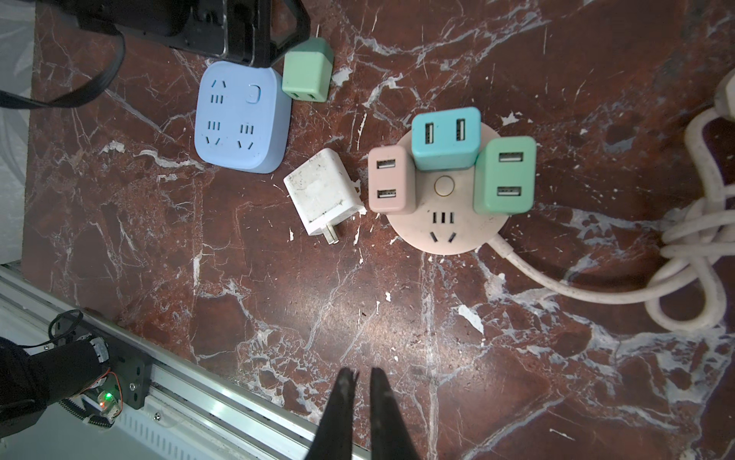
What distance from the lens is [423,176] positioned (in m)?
0.207

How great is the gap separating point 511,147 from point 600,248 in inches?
4.79

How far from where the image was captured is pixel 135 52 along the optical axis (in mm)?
343

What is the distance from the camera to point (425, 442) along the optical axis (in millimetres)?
241

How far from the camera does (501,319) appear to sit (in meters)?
0.219

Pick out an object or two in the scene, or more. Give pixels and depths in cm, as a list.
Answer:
- round pink socket [445,235]: 20.4 cm
- white plug [324,196]: 23.1 cm
- blue socket [242,119]: 25.6 cm
- green adapter [505,175]: 14.9 cm

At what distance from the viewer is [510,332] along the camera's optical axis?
0.711 feet

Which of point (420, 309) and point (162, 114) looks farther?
point (162, 114)

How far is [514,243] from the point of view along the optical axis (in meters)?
0.214

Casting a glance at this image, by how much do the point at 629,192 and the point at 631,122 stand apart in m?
0.047

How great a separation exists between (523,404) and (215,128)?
0.372 metres

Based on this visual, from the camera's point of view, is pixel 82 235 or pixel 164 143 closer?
pixel 164 143

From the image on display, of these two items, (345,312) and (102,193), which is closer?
(345,312)

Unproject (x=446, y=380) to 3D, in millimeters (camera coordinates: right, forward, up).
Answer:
(80, 234, -125)

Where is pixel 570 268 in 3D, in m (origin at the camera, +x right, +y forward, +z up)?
(0.167, 0.202, -0.026)

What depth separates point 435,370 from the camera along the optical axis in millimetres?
236

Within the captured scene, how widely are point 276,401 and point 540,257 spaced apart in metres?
0.298

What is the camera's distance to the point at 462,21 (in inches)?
8.66
